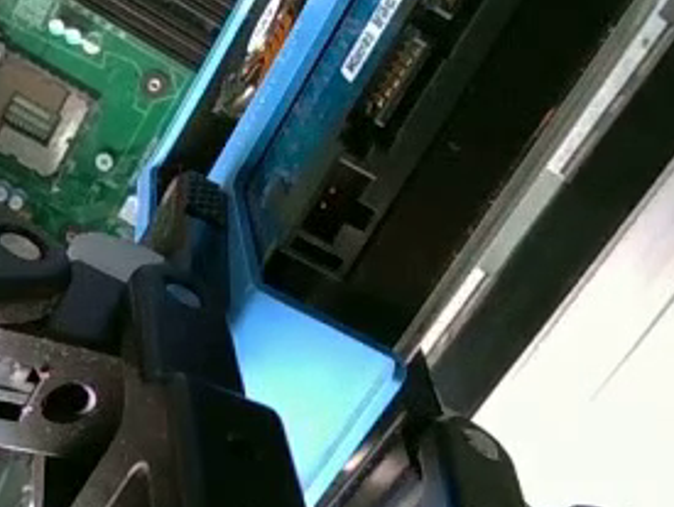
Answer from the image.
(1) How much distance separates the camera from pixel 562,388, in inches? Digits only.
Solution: 18.7
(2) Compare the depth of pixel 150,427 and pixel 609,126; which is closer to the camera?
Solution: pixel 150,427
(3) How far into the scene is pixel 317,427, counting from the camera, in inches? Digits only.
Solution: 5.6
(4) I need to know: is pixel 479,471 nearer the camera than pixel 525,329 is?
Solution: Yes
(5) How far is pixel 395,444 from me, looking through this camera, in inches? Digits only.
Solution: 5.3
